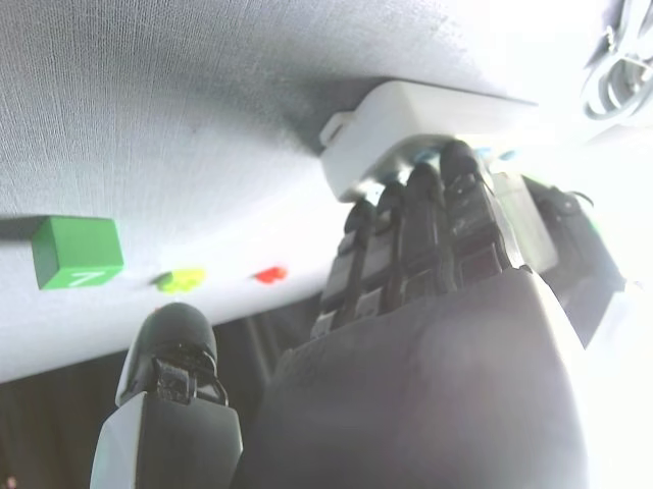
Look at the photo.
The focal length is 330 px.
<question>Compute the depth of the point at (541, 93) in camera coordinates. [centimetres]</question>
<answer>Maybe 25.9 cm.</answer>
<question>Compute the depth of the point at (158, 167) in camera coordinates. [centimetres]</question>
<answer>Maybe 16.2 cm.</answer>
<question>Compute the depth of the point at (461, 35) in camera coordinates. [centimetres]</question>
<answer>Maybe 16.2 cm.</answer>
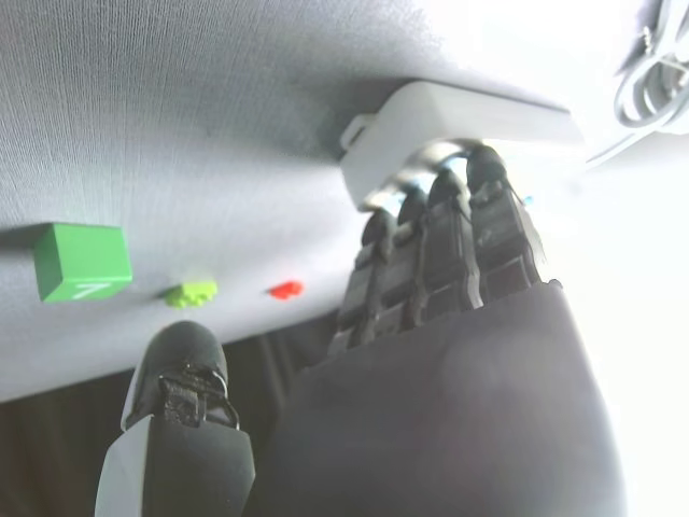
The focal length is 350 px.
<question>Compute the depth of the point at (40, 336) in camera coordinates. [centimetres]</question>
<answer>Maybe 29.2 cm.</answer>
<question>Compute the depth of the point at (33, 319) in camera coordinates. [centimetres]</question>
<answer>Maybe 25.0 cm.</answer>
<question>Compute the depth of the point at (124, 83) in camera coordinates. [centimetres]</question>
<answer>Maybe 11.1 cm.</answer>
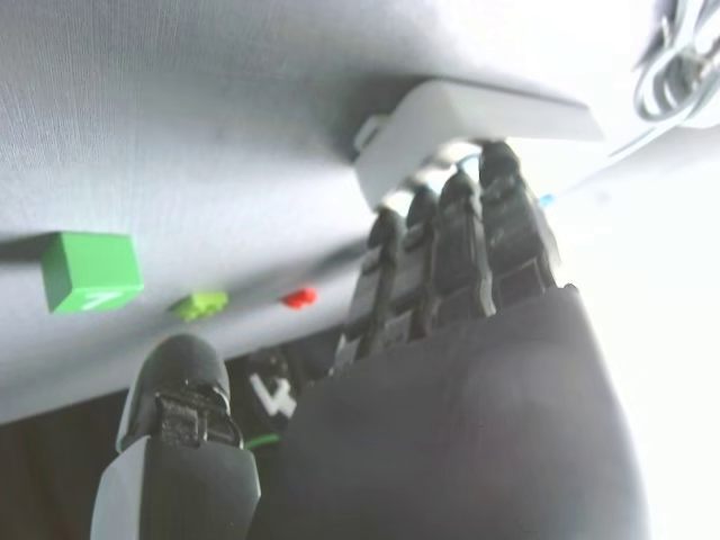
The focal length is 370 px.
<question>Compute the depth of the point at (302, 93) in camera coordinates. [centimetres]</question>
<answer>Maybe 14.9 cm.</answer>
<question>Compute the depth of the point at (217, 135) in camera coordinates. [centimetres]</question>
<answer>Maybe 15.0 cm.</answer>
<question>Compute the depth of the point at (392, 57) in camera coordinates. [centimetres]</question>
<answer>Maybe 15.2 cm.</answer>
